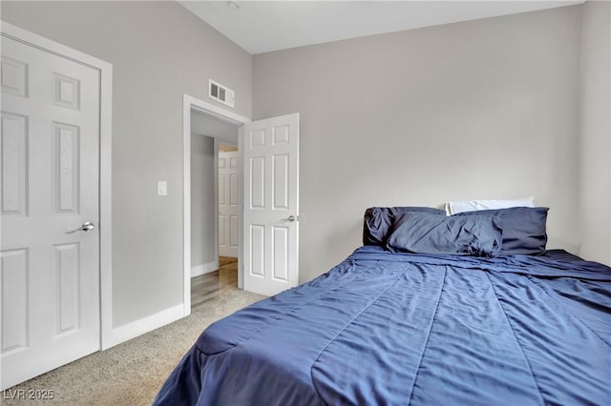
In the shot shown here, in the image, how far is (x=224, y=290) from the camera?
3.50 meters

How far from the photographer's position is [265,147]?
10.9 ft

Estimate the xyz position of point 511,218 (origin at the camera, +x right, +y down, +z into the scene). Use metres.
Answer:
(1.48, 0.11, 2.19)

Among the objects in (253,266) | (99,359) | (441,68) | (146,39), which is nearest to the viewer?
(99,359)

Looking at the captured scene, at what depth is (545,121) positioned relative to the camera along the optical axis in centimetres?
250

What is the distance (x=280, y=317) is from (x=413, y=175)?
2300 millimetres

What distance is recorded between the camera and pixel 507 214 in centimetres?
221

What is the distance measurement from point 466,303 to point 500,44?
2.55 meters

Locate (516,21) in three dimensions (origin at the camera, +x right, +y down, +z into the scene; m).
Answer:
(1.78, -1.53, 2.57)

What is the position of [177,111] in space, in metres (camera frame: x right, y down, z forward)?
(-1.10, -0.78, 2.61)

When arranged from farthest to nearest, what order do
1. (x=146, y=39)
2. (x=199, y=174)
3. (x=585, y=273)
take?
(x=199, y=174)
(x=146, y=39)
(x=585, y=273)

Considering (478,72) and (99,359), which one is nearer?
(99,359)

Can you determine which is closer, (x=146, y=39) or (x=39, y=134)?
(x=39, y=134)

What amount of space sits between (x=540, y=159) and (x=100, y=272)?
11.3 feet

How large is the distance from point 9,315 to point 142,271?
0.78 metres

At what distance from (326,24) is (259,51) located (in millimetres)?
957

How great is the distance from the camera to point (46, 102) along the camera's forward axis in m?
1.79

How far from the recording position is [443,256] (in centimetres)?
193

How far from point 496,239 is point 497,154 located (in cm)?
94

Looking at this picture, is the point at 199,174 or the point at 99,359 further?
the point at 199,174

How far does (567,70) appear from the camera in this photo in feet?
8.04

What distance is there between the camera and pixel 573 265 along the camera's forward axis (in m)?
1.70

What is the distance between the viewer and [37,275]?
5.77 ft
